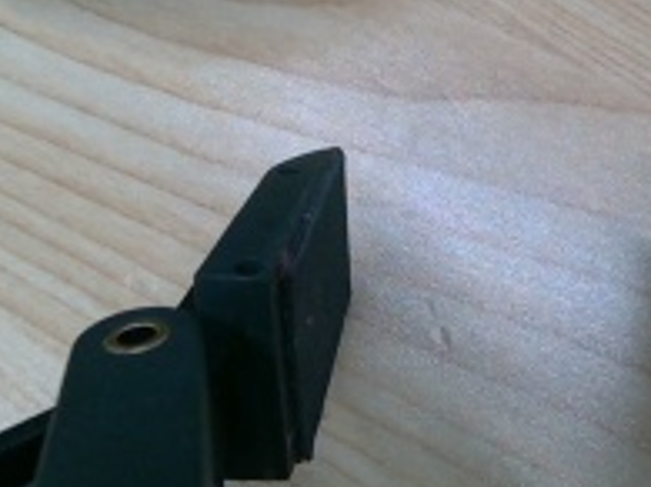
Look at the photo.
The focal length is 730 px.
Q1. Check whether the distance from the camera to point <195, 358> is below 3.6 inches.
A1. Yes.

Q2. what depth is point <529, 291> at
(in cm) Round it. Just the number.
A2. 11

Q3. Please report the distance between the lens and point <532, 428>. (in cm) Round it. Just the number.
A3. 10

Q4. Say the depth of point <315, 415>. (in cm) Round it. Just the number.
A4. 8

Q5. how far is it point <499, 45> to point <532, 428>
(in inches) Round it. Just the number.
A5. 3

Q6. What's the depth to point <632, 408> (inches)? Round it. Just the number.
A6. 4

